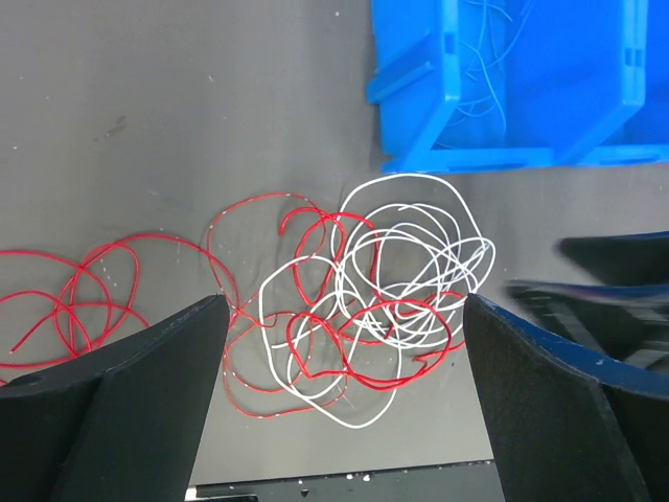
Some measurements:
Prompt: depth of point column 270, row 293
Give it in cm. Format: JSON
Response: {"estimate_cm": 31.8}

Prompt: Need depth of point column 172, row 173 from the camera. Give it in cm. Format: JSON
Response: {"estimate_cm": 28.7}

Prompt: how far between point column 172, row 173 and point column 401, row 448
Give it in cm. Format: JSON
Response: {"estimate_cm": 30.5}

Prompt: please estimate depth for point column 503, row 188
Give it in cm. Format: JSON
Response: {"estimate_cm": 38.1}

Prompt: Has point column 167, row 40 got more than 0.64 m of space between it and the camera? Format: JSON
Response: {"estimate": false}

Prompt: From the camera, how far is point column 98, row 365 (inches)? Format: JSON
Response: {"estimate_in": 3.3}

